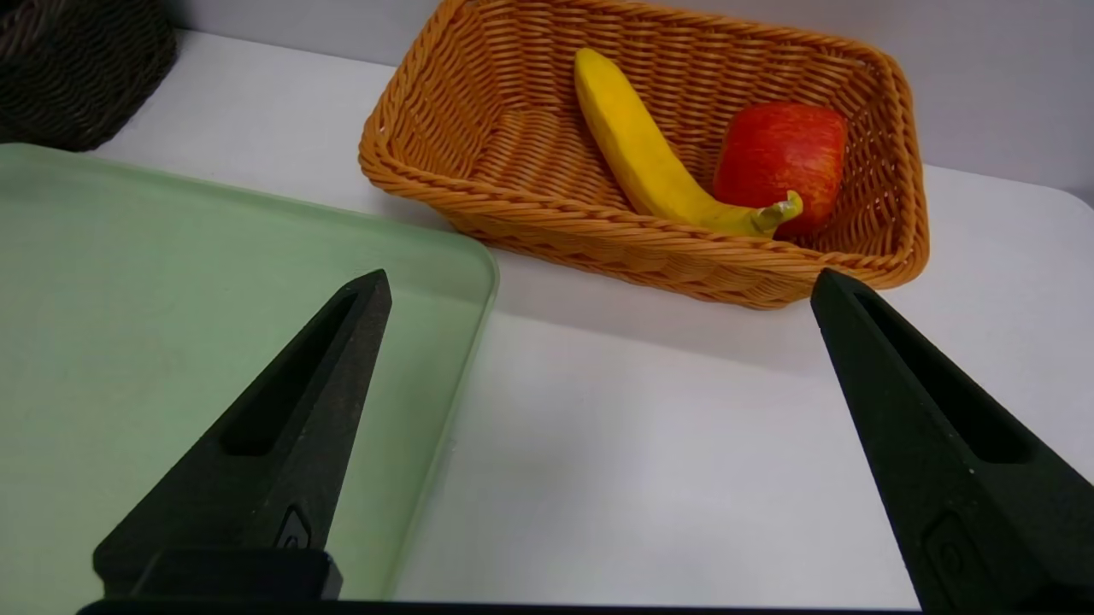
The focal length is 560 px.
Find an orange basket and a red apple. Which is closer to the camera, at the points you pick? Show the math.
Orange basket: at (476, 142), depth ~ 38.8 cm
Red apple: at (784, 146), depth ~ 29.5 cm
Comparison: 29.5 < 38.8
Closer to the camera: red apple
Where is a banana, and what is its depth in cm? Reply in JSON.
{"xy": [667, 195], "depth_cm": 33.4}
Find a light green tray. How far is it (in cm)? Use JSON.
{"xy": [168, 272], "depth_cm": 34.3}
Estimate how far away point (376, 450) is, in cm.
28.9
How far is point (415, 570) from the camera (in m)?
0.262
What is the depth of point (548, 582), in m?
0.261
